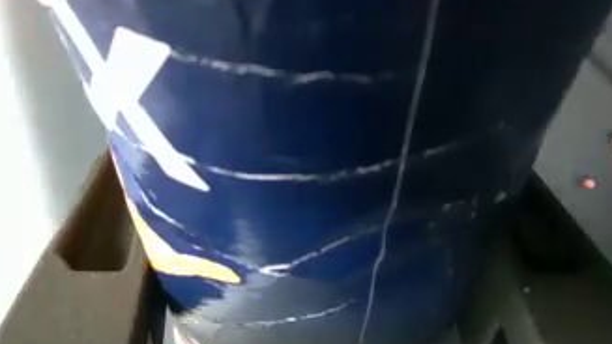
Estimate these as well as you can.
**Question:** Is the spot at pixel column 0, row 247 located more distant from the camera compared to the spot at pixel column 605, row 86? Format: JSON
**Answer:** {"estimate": true}

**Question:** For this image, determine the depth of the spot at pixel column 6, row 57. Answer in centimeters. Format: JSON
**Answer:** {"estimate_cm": 27}

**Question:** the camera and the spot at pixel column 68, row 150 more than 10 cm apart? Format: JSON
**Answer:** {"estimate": true}

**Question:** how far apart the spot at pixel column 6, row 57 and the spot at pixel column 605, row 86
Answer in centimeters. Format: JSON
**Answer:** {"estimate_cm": 24}

